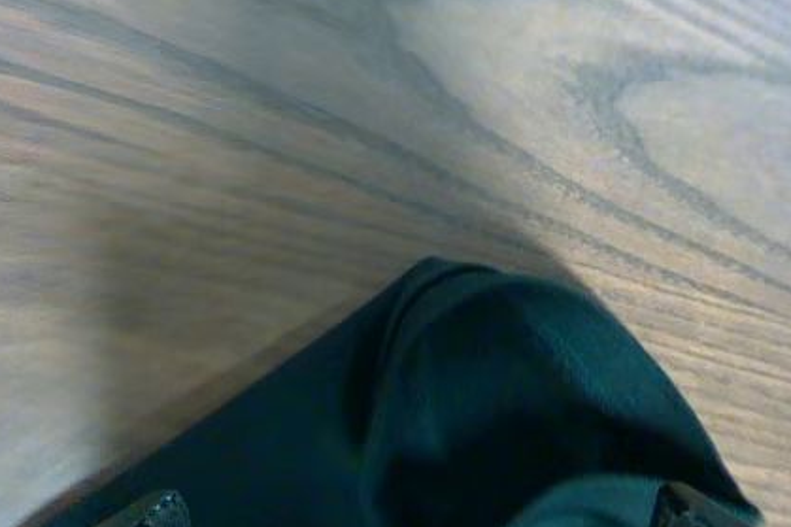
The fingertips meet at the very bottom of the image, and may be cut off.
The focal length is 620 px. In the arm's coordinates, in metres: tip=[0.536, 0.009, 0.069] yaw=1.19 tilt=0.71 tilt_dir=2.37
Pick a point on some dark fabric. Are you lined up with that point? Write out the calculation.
Dark fabric: at (416, 486)
Where the gripper would land if lowered vertically: (317, 477)
Offset right in the picture ~ 0.027 m
Offset up in the picture ~ -0.003 m
Picture right, in the arm's axes = (cos(yaw), sin(yaw)) = (cos(1.19), sin(1.19)) = (0.372, 0.928)
Picture up, in the arm's axes = (-sin(yaw), cos(yaw)) = (-0.928, 0.372)
Move = offset right * picture right + offset up * picture up = 0.027 * (0.372, 0.928) + (-0.003) * (-0.928, 0.372) = (0.013, 0.024) m
New position = tip + move = (0.536, 0.009) + (0.013, 0.024) = (0.549, 0.033) m
Length of the move = sqrt(0.013**2 + 0.024**2) = 0.027 m
Lined up (within 0.02 m)? 0.027 >= 0.02, so no
